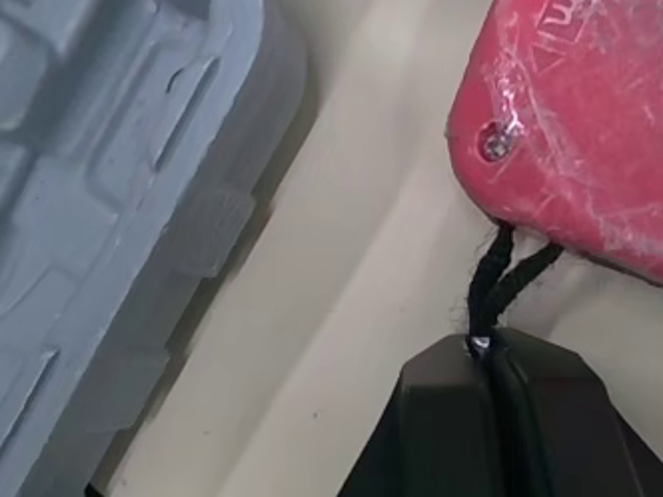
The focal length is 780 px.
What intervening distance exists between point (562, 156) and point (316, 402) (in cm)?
5.3

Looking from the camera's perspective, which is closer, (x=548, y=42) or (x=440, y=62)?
(x=548, y=42)

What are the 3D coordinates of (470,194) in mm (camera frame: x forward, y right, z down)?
(97, 17, -7)

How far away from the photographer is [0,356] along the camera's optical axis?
5.20 inches

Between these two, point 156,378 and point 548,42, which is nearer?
point 548,42

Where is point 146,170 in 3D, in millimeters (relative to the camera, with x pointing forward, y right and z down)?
(108, -24, -10)

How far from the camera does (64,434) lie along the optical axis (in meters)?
0.11

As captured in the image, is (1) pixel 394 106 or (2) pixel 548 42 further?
(1) pixel 394 106

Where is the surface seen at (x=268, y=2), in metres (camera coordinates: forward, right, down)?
(0.105, -0.008, -0.032)

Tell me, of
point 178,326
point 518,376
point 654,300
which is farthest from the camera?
point 178,326

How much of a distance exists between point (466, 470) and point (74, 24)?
0.322 ft

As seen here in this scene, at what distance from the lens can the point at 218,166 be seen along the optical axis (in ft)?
0.35

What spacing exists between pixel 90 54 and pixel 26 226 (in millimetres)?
30

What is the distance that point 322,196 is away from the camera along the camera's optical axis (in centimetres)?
12.2

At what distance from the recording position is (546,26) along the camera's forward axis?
0.305 feet

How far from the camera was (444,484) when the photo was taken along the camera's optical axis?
0.206ft

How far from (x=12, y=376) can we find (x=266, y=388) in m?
0.04

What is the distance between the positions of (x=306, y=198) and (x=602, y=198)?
1.93 inches

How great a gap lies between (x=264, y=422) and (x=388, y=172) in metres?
0.04

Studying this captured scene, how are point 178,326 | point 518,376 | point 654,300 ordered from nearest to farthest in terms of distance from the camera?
point 518,376 → point 654,300 → point 178,326

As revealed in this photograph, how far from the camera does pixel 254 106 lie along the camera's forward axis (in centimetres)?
10.7

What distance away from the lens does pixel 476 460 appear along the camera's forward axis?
2.56 inches

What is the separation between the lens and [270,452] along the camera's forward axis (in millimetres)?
121
